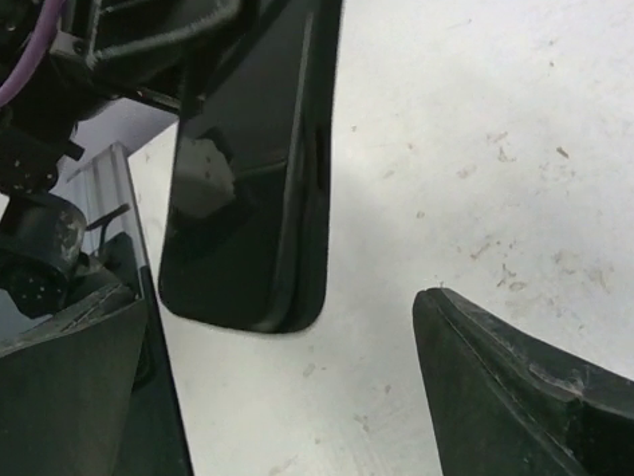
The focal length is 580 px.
How far away does the surface at x=200, y=195 sit from the point where this was shot?

Depth: 0.203 metres.

Of the surface at x=224, y=263 and the surface at x=414, y=137, which lies nearer to the camera?

The surface at x=224, y=263 is nearer the lens.

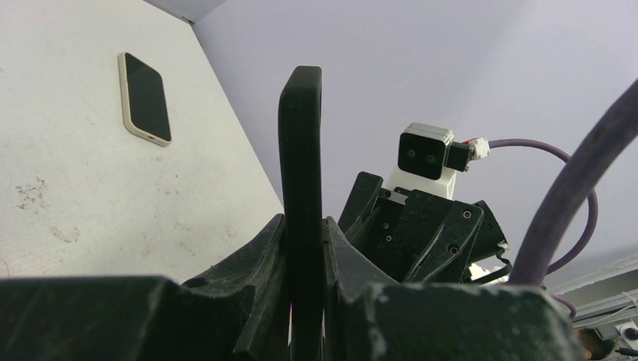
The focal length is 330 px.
How far away does the surface at x=584, y=36 sit from the point where this was shot?

Depth: 0.679 metres.

Of the surface at x=430, y=208 and the surface at x=175, y=305, which lies nearer to the camera?

The surface at x=175, y=305 is nearer the lens.

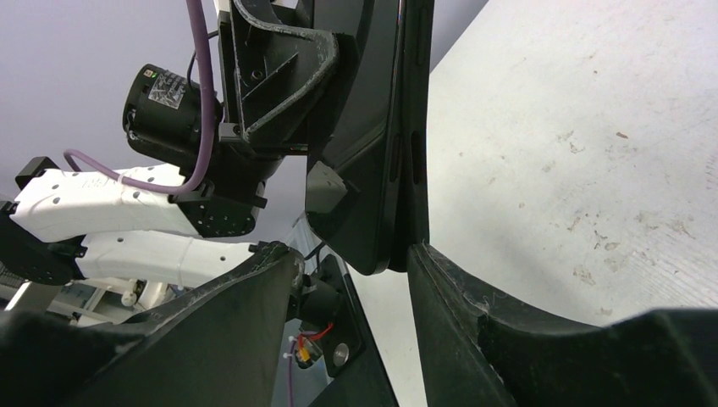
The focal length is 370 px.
How far away does the surface at x=450, y=48 sit from the point where this was shot?

Depth: 0.692 metres.

Of the surface at x=89, y=243 and the surface at x=477, y=66, which lies nearer to the camera?

The surface at x=89, y=243 is nearer the lens.

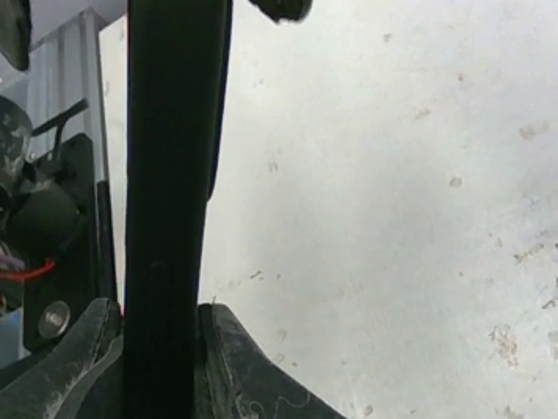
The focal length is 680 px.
How far away does the surface at x=57, y=261 sit from the point where this was shot?

Depth: 0.519 metres.

Of the surface at x=427, y=239 and the surface at x=256, y=179, which lies nearer to the camera?

The surface at x=427, y=239 is nearer the lens.

